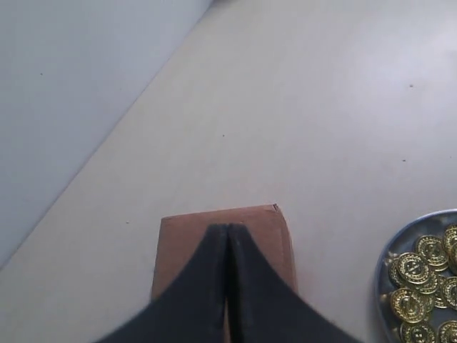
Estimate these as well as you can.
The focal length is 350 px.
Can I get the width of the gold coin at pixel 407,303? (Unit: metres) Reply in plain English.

Side to side, the width of the gold coin at pixel 407,303 is about 0.033 m.

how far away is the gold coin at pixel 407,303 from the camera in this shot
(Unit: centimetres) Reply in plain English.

Measured from the camera, the gold coin at pixel 407,303 is 36.8 cm away.

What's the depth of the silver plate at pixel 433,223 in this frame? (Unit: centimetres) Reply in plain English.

The distance between the lens and the silver plate at pixel 433,223 is 40.7 cm.

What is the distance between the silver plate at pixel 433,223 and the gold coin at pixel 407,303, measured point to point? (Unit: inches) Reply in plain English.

The silver plate at pixel 433,223 and the gold coin at pixel 407,303 sit about 3.9 in from each other.

